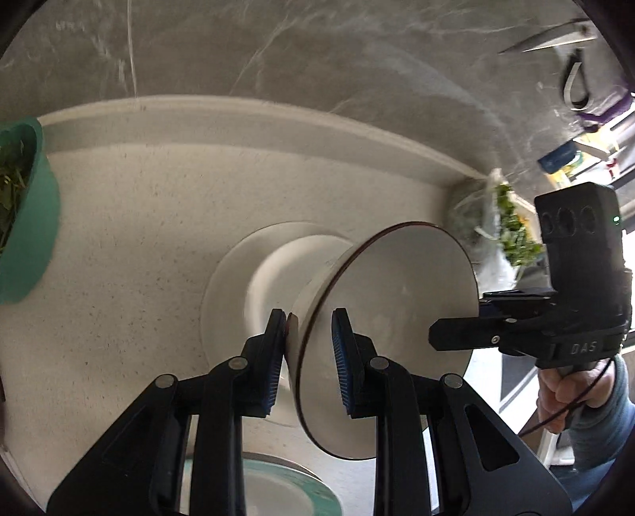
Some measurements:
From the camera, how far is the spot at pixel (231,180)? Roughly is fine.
27 centimeters.
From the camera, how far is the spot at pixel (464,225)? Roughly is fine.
38 centimeters.
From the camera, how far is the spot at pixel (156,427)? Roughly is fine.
4 centimeters.
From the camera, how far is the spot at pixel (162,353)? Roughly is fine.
19 centimeters.
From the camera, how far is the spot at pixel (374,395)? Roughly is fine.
7 centimeters.
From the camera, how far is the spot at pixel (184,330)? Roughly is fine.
20 centimeters.
